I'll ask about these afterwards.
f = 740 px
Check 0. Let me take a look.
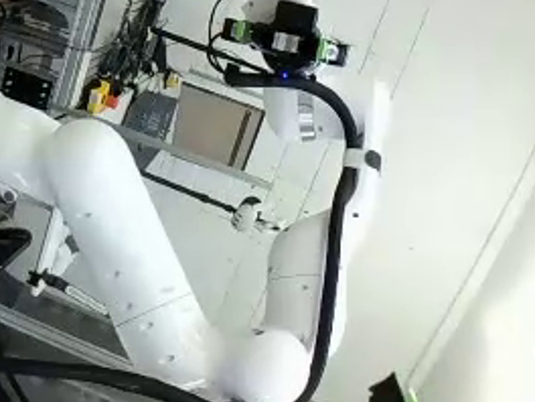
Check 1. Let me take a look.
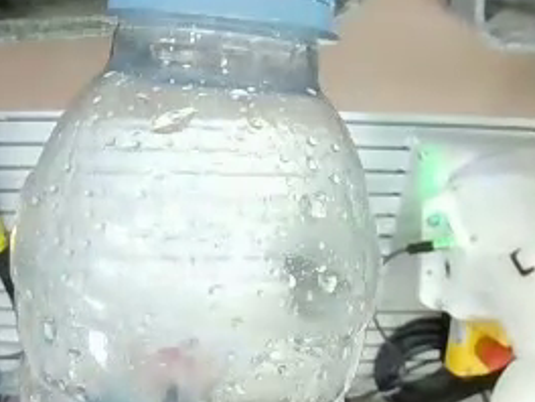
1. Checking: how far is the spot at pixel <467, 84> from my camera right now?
approximately 0.61 m
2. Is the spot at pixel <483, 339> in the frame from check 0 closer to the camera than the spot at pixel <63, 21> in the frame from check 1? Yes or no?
no
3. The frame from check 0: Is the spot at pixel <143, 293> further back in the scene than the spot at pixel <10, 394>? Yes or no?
no
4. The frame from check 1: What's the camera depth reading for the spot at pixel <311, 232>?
approximately 0.10 m
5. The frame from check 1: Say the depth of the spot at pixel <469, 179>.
approximately 0.81 m
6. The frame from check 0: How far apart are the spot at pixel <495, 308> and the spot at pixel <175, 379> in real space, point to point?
approximately 2.87 m
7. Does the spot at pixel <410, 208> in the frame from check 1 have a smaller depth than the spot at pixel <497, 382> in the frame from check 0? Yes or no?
yes
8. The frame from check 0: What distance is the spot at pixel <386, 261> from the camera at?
approximately 3.88 m
